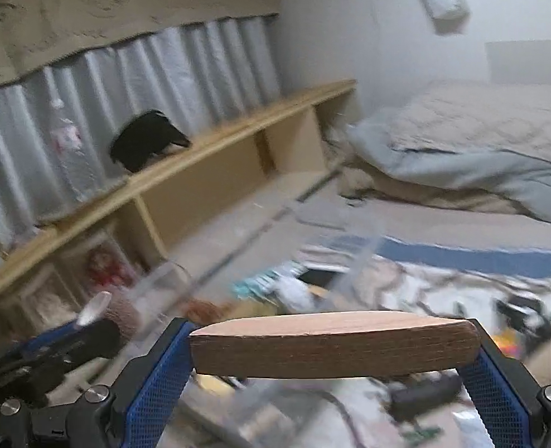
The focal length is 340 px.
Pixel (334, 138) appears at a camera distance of 147.8 cm.
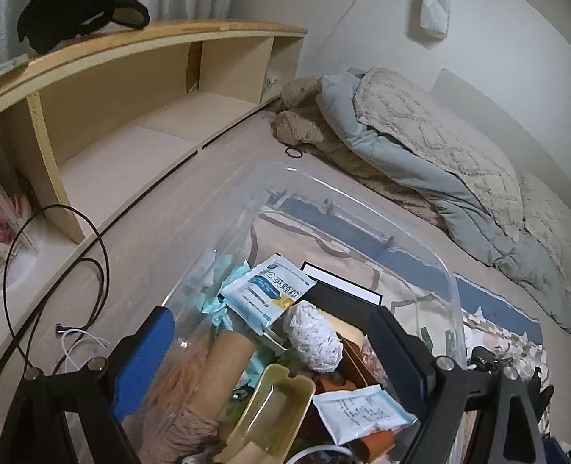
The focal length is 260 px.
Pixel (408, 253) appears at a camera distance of 28.8 cm.
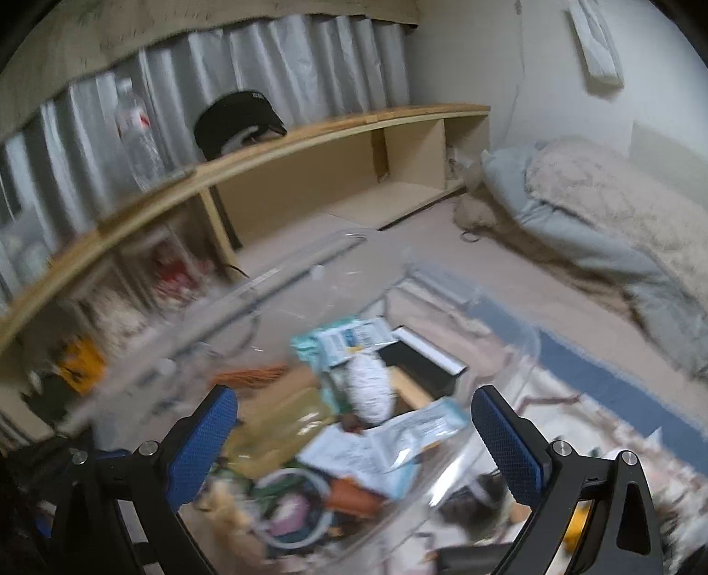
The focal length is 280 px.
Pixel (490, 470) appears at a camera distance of 27.8 cm.
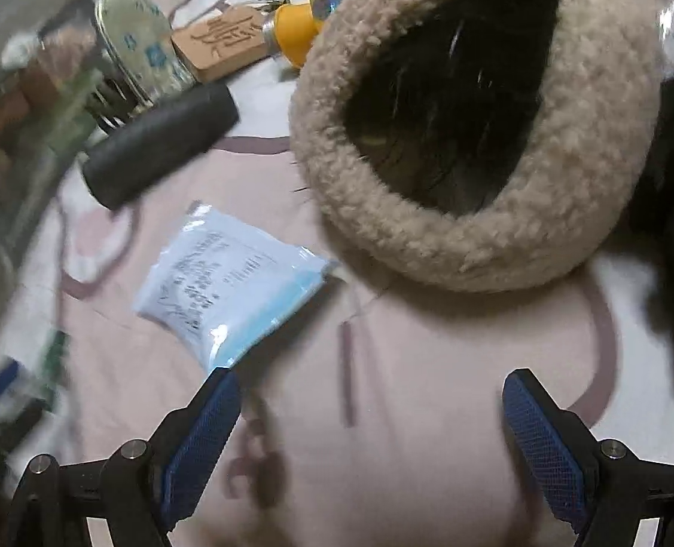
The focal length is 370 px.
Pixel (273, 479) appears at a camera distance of 13.0 cm.
